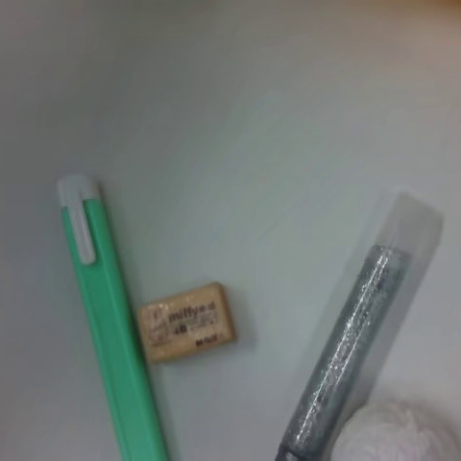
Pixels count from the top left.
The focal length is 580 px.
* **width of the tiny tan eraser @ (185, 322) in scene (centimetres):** 2
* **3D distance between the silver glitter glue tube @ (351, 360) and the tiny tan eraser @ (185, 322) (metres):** 0.06
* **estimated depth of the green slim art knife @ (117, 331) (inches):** 8
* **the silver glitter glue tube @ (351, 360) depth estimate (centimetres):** 21
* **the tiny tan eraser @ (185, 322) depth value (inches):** 8
